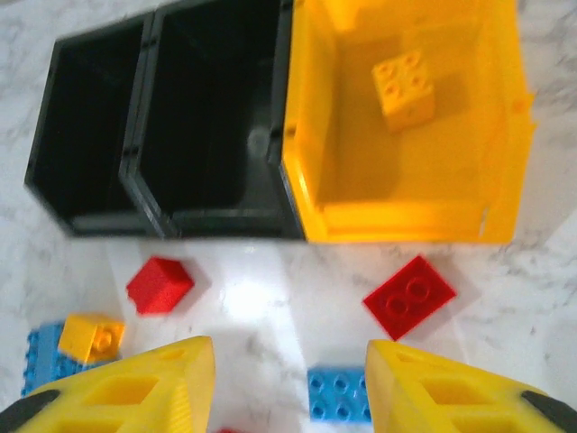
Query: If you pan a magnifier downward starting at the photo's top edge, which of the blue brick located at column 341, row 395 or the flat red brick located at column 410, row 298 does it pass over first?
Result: the flat red brick
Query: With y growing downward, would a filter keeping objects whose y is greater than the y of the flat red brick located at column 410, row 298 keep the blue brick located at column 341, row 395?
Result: yes
